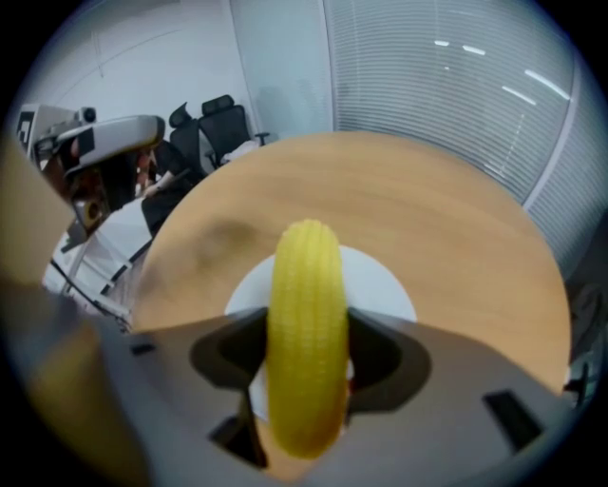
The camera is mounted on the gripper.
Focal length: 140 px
5 centimetres — is the corn cob at <307, 284> closer than that to the camera?
Answer: no
depth from camera for the spot at <235, 126>
[cm]
Answer: 121.9
I'm trying to figure out if the spot at <181, 278> or the spot at <284, 355> is closer to the camera. Which?
Answer: spot at <284, 355>
Guess how far the spot at <199, 210> is from the lens. [cm]
Answer: 23.9
I want the one farther from the camera, the spot at <313, 320> or the spot at <357, 197>.
Answer: spot at <357, 197>
